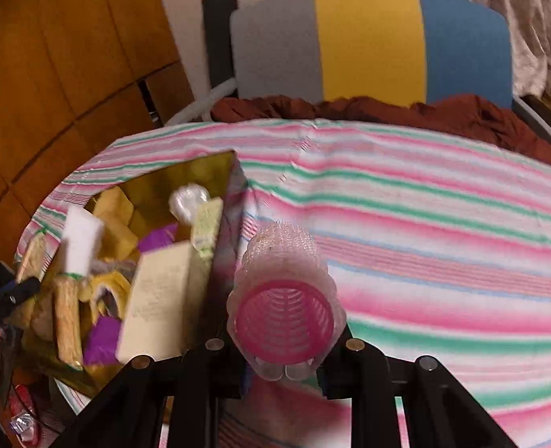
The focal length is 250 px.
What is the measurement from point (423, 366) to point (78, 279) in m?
0.292

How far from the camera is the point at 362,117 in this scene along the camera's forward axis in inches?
15.04

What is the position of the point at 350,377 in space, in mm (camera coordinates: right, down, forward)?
(24, 49, 65)

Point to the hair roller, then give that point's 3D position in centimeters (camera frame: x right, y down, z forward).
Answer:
(285, 297), at (0.3, 1.9, 6.3)

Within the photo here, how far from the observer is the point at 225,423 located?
0.425 feet

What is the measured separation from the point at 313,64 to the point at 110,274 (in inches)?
35.81

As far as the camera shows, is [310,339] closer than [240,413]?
Yes

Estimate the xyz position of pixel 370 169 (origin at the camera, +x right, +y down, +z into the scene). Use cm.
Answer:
(11.9, -7.0, 28.9)

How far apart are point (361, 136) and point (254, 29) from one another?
805 mm

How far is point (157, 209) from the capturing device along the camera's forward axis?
330 mm

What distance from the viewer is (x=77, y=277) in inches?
7.65

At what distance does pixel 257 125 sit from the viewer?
44.6cm

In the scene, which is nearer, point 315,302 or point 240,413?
point 315,302

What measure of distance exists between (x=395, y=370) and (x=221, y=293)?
0.137m

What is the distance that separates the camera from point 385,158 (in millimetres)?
300

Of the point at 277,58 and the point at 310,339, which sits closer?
the point at 310,339

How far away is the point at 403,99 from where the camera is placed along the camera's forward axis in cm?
70.9

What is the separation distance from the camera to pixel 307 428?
118 mm
